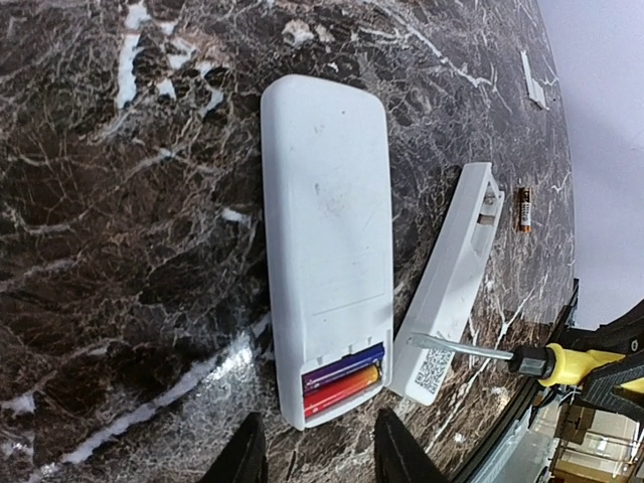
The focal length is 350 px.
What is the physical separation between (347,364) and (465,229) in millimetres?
101

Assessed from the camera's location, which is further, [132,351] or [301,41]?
[301,41]

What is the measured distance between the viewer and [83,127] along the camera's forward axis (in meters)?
0.08

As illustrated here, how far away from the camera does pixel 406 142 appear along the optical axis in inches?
6.76

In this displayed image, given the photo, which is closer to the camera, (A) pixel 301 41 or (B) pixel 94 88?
(B) pixel 94 88

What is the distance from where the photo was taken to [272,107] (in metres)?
0.10

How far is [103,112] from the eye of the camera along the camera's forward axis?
8.5cm

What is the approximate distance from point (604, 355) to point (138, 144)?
0.668 ft

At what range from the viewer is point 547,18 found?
18.46 inches

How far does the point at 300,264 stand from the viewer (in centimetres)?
11.0

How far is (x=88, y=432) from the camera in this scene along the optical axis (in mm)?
83

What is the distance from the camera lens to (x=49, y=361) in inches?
3.03

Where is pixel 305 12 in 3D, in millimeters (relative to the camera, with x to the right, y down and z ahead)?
(-3, -101, 128)

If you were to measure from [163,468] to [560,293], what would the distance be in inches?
22.75

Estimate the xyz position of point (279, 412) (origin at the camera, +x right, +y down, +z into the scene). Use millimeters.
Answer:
(-14, 69, 129)

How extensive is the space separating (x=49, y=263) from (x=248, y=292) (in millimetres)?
67

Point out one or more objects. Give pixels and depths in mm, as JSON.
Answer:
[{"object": "loose battery", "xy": [522, 210], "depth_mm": 287}, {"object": "table", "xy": [122, 200], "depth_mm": 91}, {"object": "batteries", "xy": [341, 377], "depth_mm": 128}, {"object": "screwdriver", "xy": [562, 362], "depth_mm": 112}, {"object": "remote control", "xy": [328, 242], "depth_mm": 117}]

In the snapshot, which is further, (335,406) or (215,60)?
(335,406)
